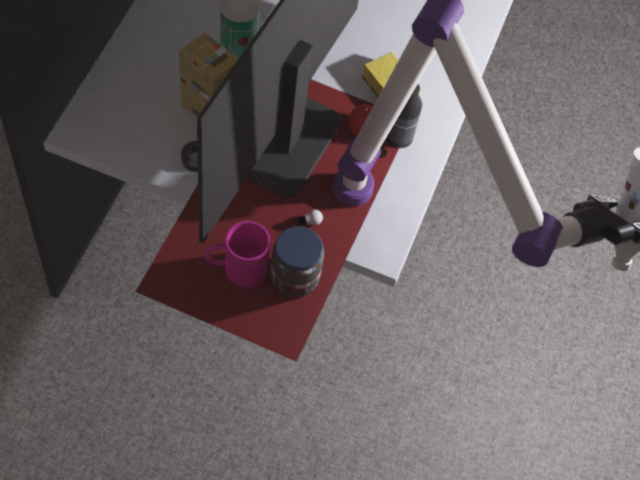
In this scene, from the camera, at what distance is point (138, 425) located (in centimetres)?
263.1

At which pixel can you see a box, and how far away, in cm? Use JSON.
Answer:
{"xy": [202, 71], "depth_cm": 205.5}

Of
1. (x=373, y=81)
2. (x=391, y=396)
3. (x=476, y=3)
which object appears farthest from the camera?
(x=391, y=396)

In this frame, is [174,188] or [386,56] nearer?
[174,188]

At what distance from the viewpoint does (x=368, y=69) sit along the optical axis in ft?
7.37

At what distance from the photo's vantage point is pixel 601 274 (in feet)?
9.60

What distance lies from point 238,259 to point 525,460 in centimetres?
106.4

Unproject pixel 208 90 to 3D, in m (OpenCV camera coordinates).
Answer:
(-0.204, -0.274, 2.087)

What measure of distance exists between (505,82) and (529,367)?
86.0cm

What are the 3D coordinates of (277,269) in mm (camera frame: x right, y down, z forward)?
(-74, 51, 1974)

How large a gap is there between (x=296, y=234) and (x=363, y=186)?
209mm

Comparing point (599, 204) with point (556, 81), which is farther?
point (556, 81)

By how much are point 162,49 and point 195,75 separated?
0.23 metres

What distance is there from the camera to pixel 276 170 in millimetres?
2151

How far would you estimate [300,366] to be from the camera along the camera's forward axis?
2.73 meters

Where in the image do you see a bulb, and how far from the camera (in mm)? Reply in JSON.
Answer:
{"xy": [310, 218], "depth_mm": 2091}

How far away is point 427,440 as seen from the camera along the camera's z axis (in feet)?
8.77

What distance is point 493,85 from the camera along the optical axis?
10.470ft

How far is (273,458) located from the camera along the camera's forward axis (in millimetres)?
2620
